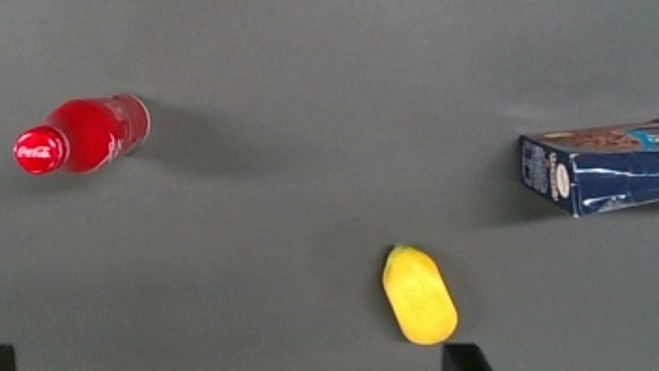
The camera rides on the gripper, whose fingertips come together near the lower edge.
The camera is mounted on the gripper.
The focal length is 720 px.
The side-to-side move that centers the gripper on the bottle @ [90, 132] is 10.7 centimetres left.
In the pointing direction, the distance still to close between the jaws and the bottle @ [90, 132] is 31.9 centimetres.
